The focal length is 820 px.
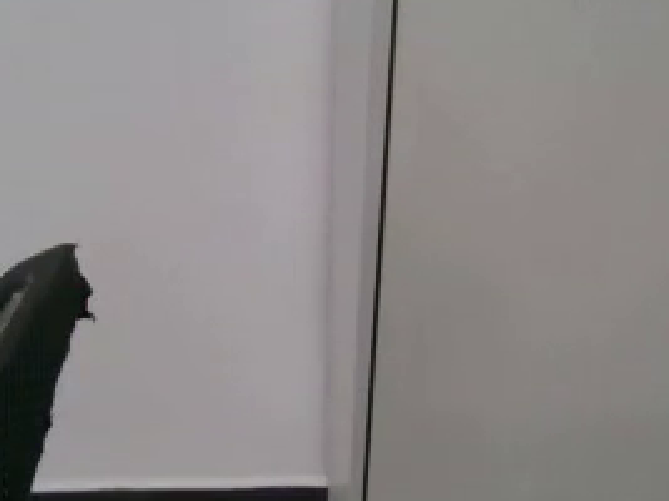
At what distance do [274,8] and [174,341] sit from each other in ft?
1.011

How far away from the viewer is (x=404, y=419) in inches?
18.58

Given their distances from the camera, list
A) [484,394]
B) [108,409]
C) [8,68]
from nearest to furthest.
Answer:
[484,394]
[8,68]
[108,409]

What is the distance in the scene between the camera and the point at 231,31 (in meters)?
0.599

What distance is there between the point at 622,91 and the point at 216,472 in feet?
1.931

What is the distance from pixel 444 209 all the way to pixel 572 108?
7.4cm

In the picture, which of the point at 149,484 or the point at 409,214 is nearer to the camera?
the point at 409,214

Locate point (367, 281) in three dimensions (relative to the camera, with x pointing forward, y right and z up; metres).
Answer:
(0.414, 0.015, -0.016)

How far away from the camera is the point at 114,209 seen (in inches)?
26.02

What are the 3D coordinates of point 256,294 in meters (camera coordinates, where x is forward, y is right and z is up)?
(0.709, -0.071, -0.039)

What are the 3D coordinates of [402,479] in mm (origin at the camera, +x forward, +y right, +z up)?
(501, 41, -144)

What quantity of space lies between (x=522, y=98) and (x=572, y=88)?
0.023m

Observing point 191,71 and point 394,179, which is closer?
point 394,179

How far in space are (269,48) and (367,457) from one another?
0.306 meters

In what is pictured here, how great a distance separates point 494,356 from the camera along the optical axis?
45.2cm

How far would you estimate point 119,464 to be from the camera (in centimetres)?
79.9

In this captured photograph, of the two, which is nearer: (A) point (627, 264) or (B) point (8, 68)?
(A) point (627, 264)

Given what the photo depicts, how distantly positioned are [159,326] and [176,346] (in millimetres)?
27

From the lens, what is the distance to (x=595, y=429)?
0.493 metres

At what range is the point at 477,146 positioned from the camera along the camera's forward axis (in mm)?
381

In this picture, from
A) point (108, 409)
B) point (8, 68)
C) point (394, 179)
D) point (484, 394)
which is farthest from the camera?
point (108, 409)

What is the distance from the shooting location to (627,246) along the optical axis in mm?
420

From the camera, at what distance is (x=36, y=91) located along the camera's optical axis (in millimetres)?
609
